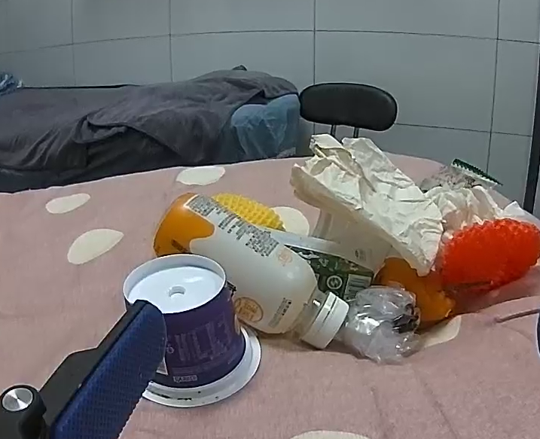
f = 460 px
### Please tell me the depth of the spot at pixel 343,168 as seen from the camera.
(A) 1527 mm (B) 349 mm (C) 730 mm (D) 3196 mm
(B)

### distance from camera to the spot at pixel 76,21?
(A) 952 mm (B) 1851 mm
(B)

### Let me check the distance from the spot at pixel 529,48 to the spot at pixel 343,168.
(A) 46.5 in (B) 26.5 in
(A)

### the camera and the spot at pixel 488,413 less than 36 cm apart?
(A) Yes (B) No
(A)

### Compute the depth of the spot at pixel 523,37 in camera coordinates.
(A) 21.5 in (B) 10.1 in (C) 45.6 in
(C)

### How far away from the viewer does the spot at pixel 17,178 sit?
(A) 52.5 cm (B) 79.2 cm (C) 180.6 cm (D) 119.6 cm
(D)

